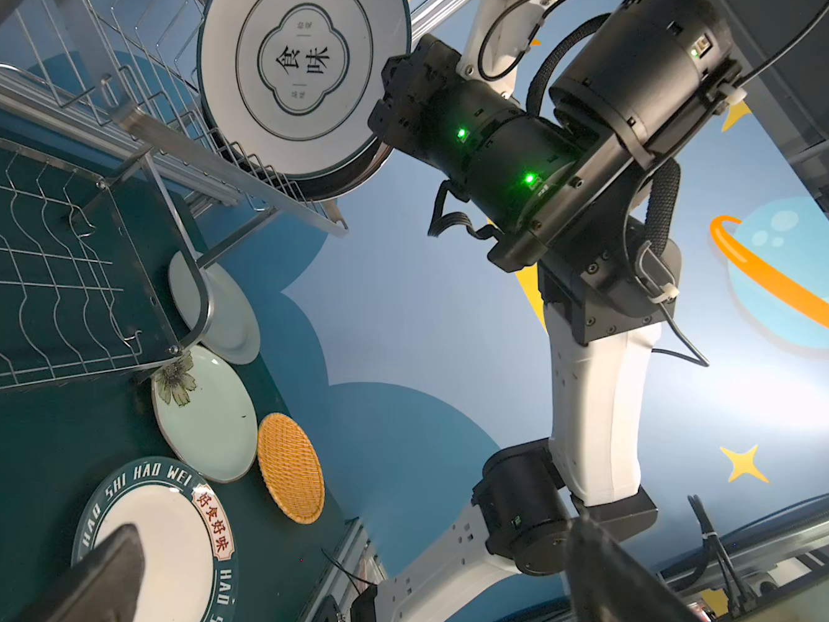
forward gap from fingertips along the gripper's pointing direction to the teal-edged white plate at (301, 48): 36.1 cm
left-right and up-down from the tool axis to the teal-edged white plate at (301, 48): 4.8 cm to the left and 10.2 cm up
